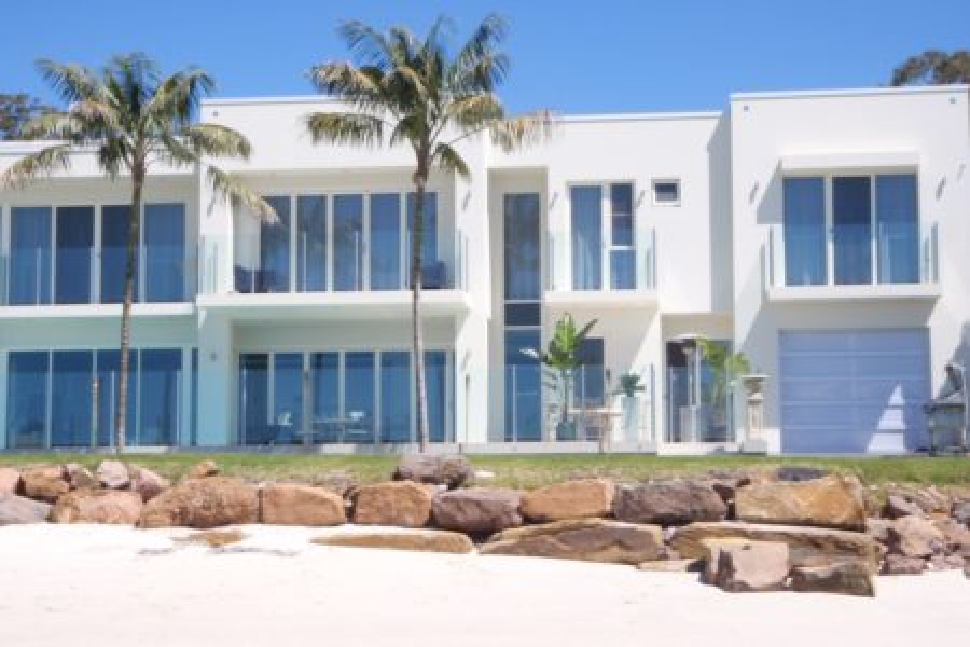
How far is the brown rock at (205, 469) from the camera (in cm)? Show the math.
Opposite edges: (186, 475), (219, 469)
Real span ≈ 39.9 cm
Span in pixels = √((219 − 186)² + (475 − 469)²) = 34 px
Focal length ≈ 1430 px
Depth = focal length × real span / span in pixels = 1430 × 39.9 / 34 = 1678.1 cm
